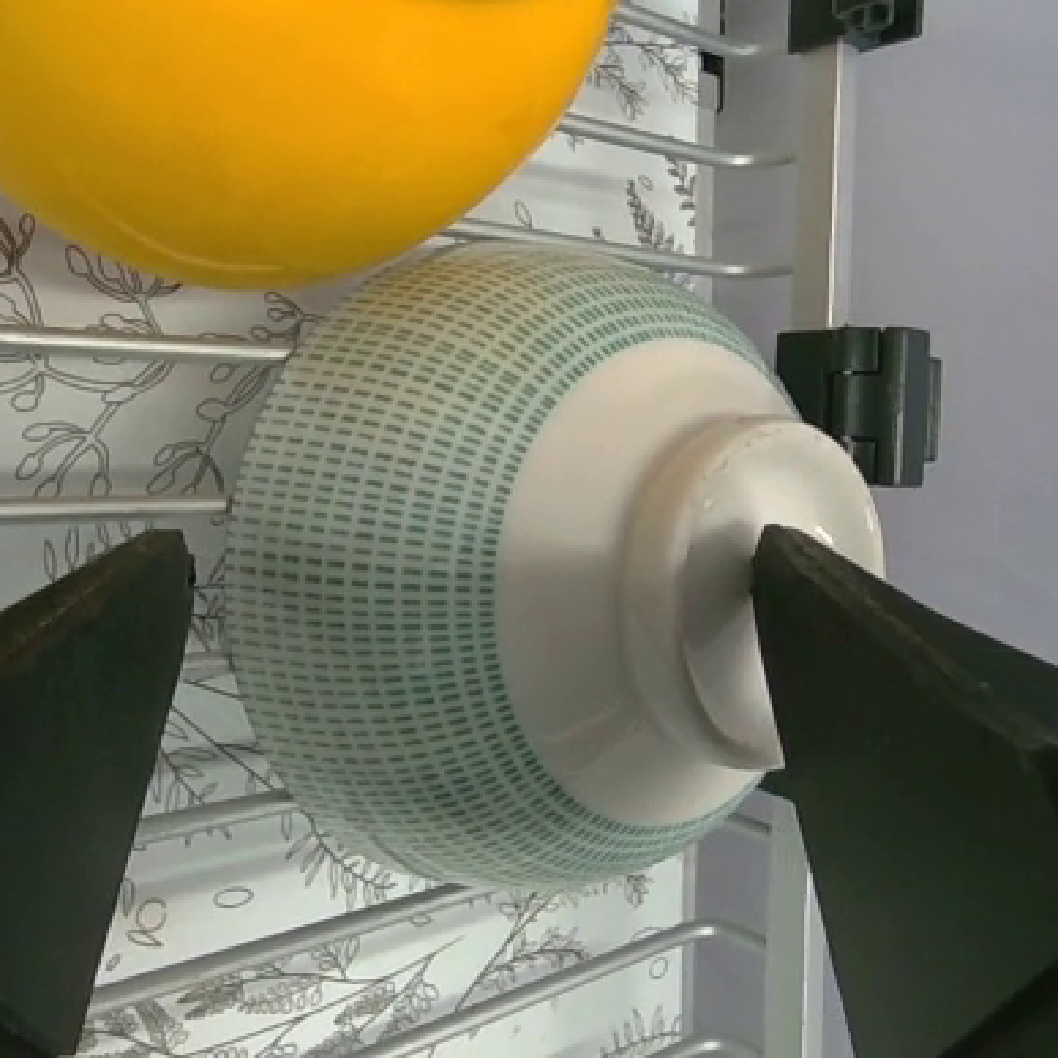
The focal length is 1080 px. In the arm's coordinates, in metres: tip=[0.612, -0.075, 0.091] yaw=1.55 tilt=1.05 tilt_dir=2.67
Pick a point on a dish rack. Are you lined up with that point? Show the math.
Dish rack: at (304, 983)
Going straight down, the gripper lands at: (468, 553)
Offset right in the picture ≈ 0.015 m, ignoring height (the point only appears left of the landing spot because of the viewpoint)
Offset up in the picture ≈ -0.096 m
Picture right, in the arm's axes = (cos(yaw), sin(yaw)) = (cos(1.55), sin(1.55)) = (0.021, 1.000)
Picture up, in the arm's axes = (-sin(yaw), cos(yaw)) = (-1.000, 0.021)
Move = offset right · picture right + offset up · picture up = 0.015 · (0.021, 1.000) + (-0.096) · (-1.000, 0.021) = (0.096, 0.013) m
New position = tip + move = (0.612, -0.075) + (0.096, 0.013) = (0.708, -0.062) m
Length of the move = √(0.096² + 0.013²) = 0.097 m
Lined up (within 0.02 m)? 0.097 ≥ 0.02, so no
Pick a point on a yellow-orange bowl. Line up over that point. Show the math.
Yellow-orange bowl: at (244, 9)
Going straight down, the gripper lands at: (468, 553)
Offset right in the picture ≈ -0.042 m
Offset up in the picture ≈ 0.060 m
Picture right, in the arm's axes = (cos(yaw), sin(yaw)) = (cos(1.55), sin(1.55)) = (0.021, 1.000)
Picture up, in the arm's axes = (-sin(yaw), cos(yaw)) = (-1.000, 0.021)
Move = offset right · picture right + offset up · picture up = -0.042 · (0.021, 1.000) + 0.060 · (-1.000, 0.021) = (-0.061, -0.041) m
New position = tip + move = (0.612, -0.075) + (-0.061, -0.041) = (0.551, -0.116) m
Length of the move = √((-0.061)² + (-0.041)²) = 0.073 m
Lined up to begin with (within 0.02 m)? 0.073 ≥ 0.02, so no
